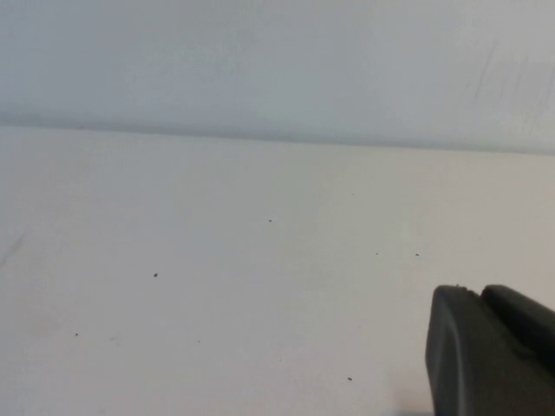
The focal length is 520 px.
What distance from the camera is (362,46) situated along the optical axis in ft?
2.29

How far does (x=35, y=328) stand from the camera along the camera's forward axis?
1.423 ft

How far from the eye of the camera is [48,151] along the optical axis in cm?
71.3

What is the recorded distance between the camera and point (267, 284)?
493 mm

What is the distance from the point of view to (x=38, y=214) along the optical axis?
0.58 meters

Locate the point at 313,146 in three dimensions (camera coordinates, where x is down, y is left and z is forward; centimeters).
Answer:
(-10.0, -5.7, 76.3)

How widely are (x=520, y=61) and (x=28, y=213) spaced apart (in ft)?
2.14

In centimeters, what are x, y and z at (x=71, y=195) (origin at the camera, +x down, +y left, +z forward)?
(-2.3, 23.8, 61.9)

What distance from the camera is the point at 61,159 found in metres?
0.69

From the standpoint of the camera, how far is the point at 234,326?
44.5 centimetres

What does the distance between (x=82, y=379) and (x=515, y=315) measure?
1.203 ft

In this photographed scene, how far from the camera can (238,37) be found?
68.9cm

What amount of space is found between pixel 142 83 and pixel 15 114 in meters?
0.20

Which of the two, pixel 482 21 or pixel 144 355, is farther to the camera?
pixel 482 21

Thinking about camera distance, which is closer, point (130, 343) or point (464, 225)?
point (130, 343)

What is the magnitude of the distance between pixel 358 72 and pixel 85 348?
504mm

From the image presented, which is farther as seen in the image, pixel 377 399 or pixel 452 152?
pixel 452 152

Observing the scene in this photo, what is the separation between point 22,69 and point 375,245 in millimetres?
531

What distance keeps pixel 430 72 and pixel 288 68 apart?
195 mm

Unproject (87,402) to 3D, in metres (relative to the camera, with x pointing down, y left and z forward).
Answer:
(0.135, 0.134, 0.379)

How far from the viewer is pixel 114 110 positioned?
0.76m
